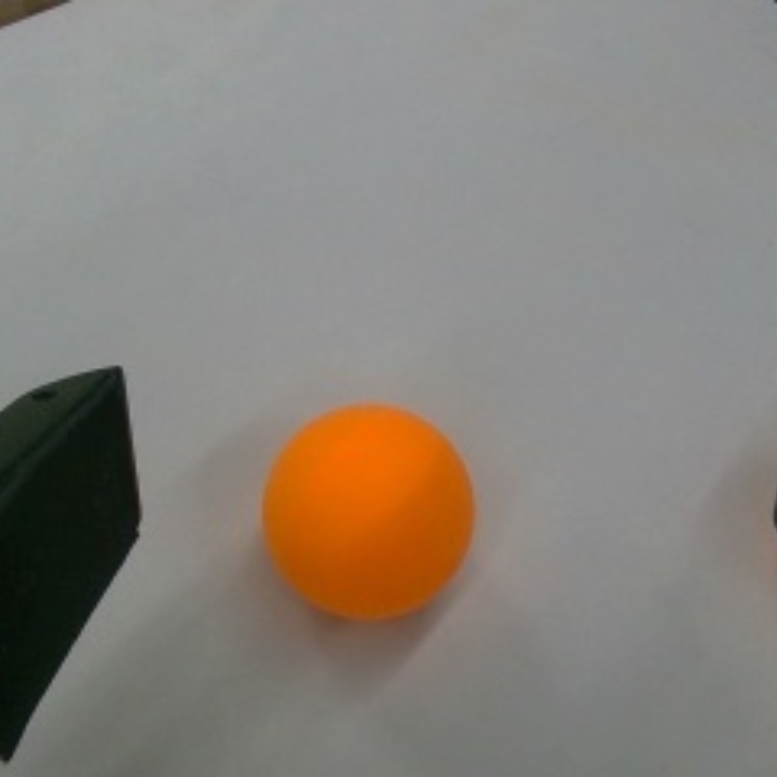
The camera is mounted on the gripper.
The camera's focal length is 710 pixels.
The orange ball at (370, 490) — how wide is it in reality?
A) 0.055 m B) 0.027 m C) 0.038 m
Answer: C
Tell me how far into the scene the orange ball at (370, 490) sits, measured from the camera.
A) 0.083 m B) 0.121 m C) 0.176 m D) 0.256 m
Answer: B
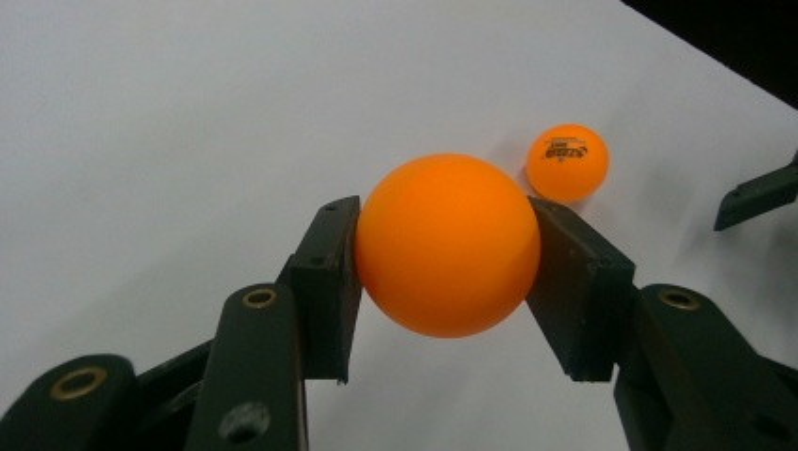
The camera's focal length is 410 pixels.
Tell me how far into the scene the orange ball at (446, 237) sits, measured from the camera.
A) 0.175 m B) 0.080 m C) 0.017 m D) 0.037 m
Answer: B
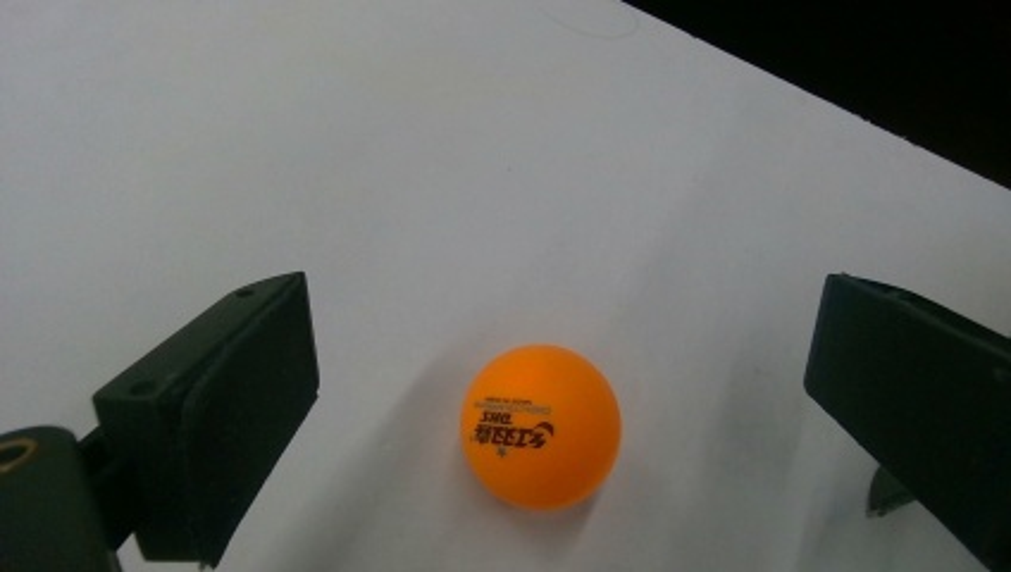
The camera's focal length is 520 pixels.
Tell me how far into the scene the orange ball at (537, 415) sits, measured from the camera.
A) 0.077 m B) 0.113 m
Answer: B
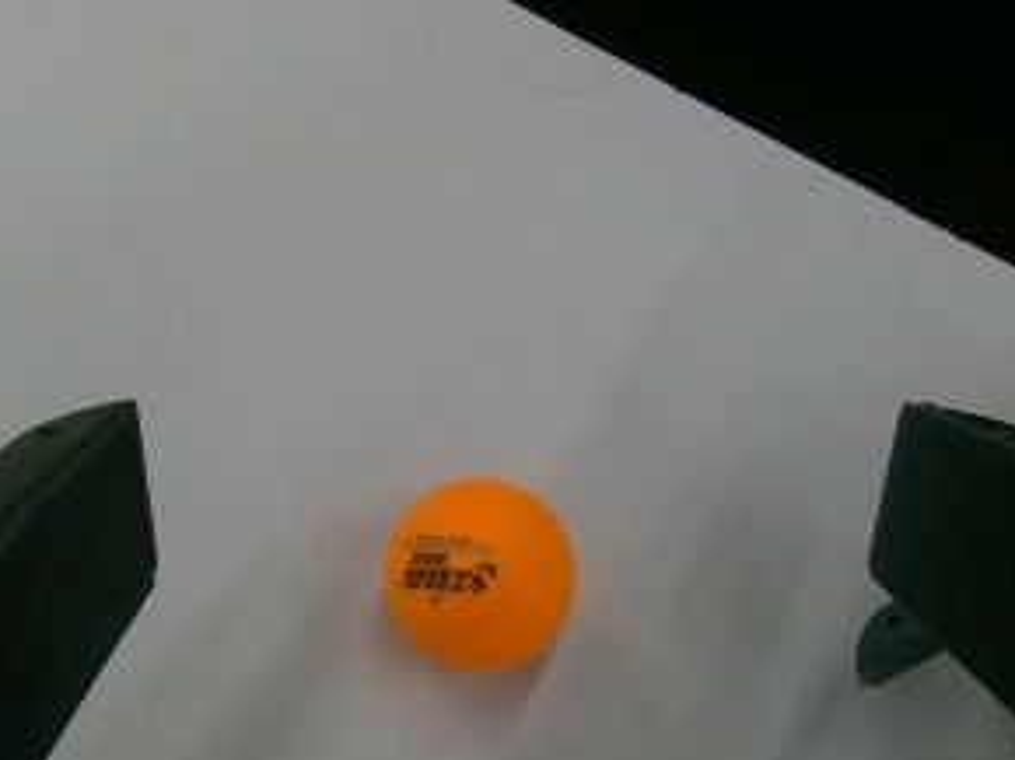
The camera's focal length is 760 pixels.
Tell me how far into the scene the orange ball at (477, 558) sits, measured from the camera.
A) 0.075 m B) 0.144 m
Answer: B
